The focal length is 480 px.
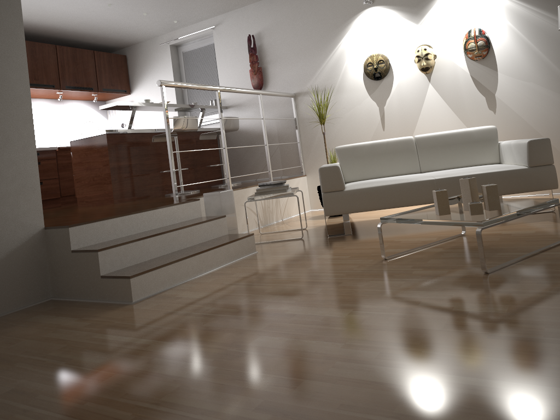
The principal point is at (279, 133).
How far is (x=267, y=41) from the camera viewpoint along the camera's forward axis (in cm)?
630

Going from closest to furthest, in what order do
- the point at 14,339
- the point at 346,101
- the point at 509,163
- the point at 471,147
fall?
1. the point at 14,339
2. the point at 509,163
3. the point at 471,147
4. the point at 346,101

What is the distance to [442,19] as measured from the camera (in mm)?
5125

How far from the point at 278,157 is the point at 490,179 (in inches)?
121

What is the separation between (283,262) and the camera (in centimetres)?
319

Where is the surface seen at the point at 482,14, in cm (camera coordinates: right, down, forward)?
(208, -122, 492)

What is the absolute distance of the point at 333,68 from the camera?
19.0 ft

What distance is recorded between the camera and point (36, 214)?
3.02 metres

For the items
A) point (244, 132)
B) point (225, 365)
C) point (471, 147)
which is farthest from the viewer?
point (244, 132)

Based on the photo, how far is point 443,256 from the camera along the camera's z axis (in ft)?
9.11

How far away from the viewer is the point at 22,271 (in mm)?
2895

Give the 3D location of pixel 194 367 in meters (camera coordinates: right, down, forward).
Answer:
(-0.30, 0.81, 1.67)

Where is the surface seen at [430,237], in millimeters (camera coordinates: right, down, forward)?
(1053, 731, 3358)

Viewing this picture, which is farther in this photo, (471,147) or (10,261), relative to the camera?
(471,147)

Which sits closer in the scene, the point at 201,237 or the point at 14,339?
the point at 14,339

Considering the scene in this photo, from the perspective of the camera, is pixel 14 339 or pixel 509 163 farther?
pixel 509 163

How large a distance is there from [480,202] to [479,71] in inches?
109

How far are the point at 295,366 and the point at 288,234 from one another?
2.76m

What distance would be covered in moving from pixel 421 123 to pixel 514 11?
1.44m

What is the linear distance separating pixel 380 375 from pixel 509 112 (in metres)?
4.04

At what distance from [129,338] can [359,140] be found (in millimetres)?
4001

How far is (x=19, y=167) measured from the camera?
9.75 feet

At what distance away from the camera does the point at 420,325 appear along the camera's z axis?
177cm
